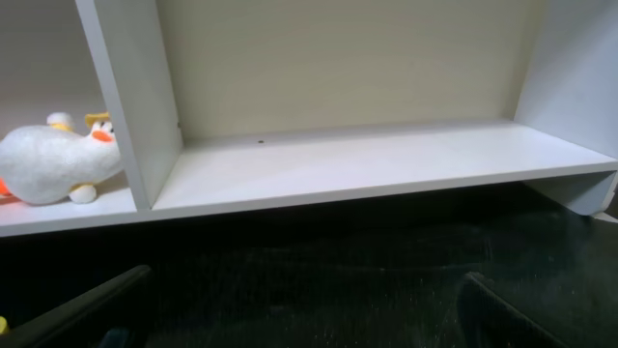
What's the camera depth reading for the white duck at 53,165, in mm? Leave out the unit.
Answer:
284
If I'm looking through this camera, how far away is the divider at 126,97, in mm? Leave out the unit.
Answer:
267
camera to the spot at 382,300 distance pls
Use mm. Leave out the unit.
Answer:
307
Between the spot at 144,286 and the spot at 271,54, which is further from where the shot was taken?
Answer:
spot at 271,54
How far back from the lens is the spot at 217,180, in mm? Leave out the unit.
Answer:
349
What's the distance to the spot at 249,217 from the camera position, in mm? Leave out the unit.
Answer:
447
